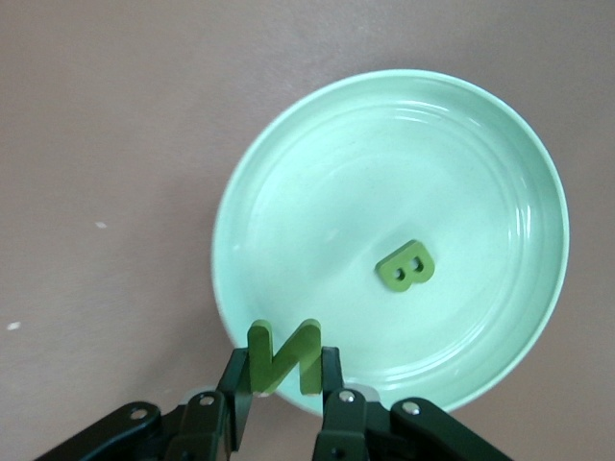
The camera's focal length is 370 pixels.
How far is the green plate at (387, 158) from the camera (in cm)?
20.8
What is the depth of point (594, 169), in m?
0.228
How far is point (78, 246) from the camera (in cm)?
21.2
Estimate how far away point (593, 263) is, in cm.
24.0
